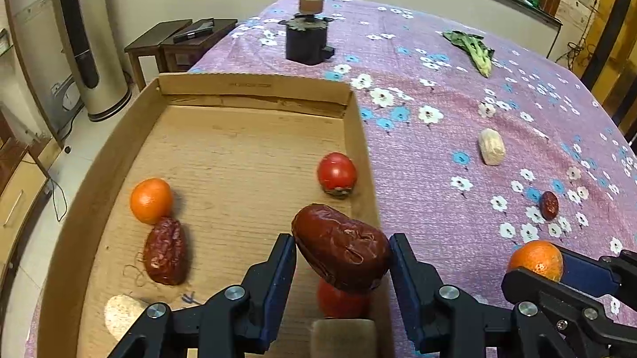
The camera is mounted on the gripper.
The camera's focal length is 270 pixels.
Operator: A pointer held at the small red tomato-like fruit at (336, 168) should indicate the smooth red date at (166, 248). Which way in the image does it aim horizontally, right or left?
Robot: Left
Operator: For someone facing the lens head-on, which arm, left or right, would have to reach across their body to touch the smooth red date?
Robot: Left
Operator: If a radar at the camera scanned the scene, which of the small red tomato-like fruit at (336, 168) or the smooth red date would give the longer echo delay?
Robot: The small red tomato-like fruit
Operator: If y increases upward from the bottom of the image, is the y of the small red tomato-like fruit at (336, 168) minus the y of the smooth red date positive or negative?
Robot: Positive
